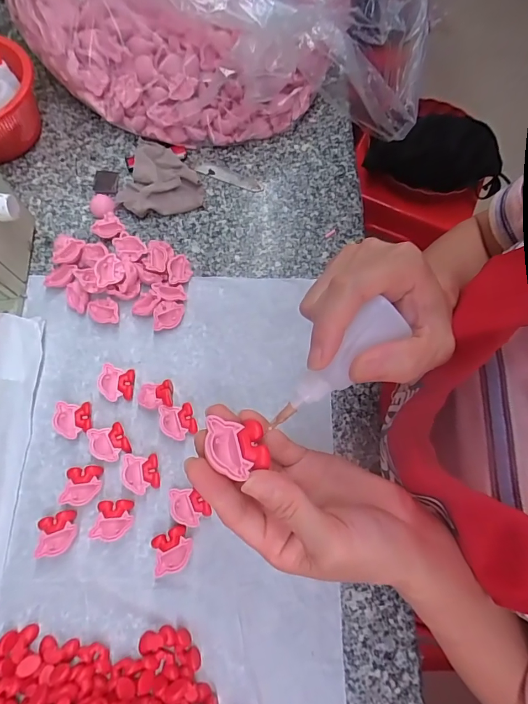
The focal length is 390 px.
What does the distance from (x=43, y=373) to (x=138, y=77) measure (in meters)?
0.36

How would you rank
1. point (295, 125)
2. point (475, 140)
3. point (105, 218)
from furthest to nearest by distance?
1. point (475, 140)
2. point (295, 125)
3. point (105, 218)

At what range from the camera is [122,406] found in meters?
0.40

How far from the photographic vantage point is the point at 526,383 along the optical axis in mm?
223

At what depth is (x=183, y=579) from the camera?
0.34m

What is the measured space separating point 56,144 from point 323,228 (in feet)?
1.19

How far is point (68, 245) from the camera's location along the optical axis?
0.42 m

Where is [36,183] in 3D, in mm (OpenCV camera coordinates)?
(-281, -208, 481)

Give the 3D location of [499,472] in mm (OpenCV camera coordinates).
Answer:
(134, 68, 222)

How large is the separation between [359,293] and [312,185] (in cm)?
35.8

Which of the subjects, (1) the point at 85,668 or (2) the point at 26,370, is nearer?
(1) the point at 85,668

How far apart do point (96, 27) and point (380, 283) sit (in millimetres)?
500

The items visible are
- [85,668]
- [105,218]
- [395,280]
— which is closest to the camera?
[395,280]

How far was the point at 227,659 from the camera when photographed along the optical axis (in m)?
0.33

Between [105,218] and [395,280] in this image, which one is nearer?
[395,280]

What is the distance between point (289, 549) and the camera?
215 mm

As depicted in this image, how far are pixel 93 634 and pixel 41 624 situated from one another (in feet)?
0.15

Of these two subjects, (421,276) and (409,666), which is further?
(409,666)

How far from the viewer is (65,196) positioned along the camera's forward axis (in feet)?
1.56

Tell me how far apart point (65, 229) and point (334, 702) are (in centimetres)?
54.1

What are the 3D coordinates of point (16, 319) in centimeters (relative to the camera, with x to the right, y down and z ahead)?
(-25.5, -3.3, 40.2)

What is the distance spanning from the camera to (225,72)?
1.402 ft

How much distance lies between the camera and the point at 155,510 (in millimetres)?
365
